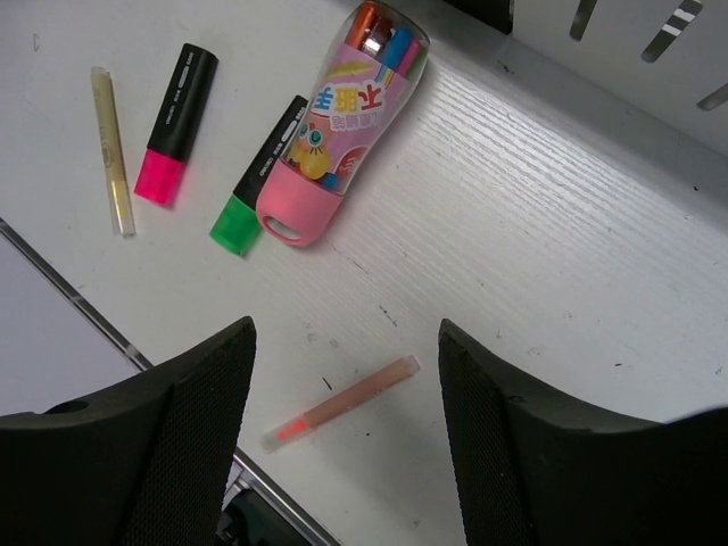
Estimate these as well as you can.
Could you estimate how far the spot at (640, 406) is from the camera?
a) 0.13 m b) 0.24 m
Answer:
b
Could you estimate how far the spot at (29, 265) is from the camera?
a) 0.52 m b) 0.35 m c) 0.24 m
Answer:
b
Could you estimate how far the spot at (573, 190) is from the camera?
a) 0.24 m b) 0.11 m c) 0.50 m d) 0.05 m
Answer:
a
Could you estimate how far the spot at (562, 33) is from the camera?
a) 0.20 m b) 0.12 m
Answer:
a
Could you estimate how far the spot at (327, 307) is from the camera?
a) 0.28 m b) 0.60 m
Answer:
a
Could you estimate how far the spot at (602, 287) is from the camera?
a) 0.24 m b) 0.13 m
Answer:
a
